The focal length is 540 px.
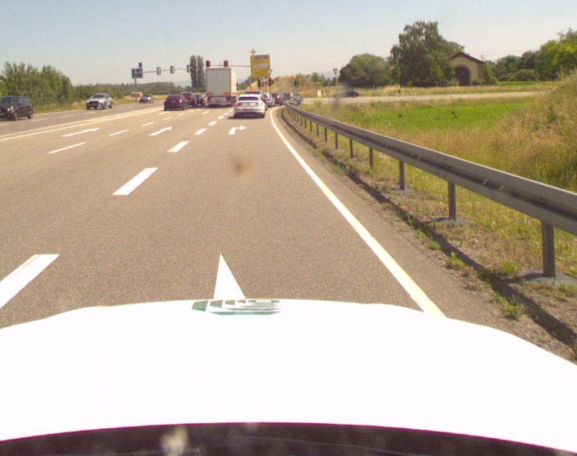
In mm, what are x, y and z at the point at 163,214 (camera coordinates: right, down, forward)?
(-1627, -162, 6882)

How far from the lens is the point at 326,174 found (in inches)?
401

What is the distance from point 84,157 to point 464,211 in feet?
30.6

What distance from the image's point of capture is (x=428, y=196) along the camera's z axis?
8.19 metres

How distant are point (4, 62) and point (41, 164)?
42.5m

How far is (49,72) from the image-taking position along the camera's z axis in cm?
5471

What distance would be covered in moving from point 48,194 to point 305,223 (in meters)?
4.30

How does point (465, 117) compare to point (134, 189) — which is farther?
point (465, 117)

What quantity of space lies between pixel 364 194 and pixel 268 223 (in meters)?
2.25

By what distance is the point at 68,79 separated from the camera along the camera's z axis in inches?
2250

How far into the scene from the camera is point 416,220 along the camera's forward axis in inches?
261

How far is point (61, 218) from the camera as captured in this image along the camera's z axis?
6.61 meters

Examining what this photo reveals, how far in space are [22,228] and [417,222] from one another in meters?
4.58

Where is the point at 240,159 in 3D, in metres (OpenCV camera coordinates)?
(-1.16, -1.55, 12.41)

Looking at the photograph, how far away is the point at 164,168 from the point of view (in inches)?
430

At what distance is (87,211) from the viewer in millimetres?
7048

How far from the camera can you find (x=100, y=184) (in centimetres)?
899

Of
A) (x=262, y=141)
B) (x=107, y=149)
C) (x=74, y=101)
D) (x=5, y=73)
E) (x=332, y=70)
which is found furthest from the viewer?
(x=332, y=70)

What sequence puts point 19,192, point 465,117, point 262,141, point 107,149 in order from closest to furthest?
point 19,192, point 107,149, point 262,141, point 465,117

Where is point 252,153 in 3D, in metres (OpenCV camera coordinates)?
(-0.97, -1.81, 13.39)

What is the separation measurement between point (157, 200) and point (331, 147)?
7407mm

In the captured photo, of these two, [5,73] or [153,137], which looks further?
[5,73]

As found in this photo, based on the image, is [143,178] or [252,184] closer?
[252,184]
